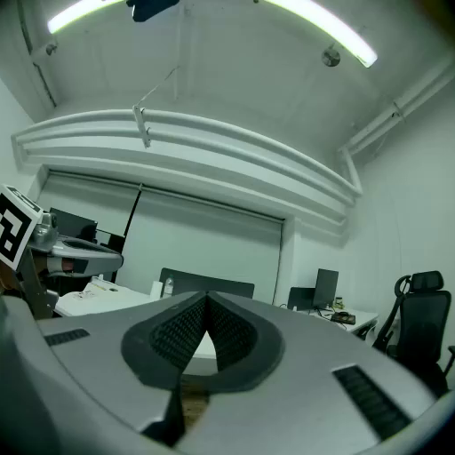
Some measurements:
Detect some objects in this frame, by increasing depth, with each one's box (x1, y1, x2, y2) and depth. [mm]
- white pipe: [143, 109, 362, 196]; 831 mm
- clear plastic bottle: [163, 275, 174, 299]; 931 mm
- black computer monitor: [160, 267, 255, 299]; 1022 mm
- black computer monitor: [313, 268, 339, 308]; 1074 mm
- white roller blind: [116, 192, 282, 303]; 1341 mm

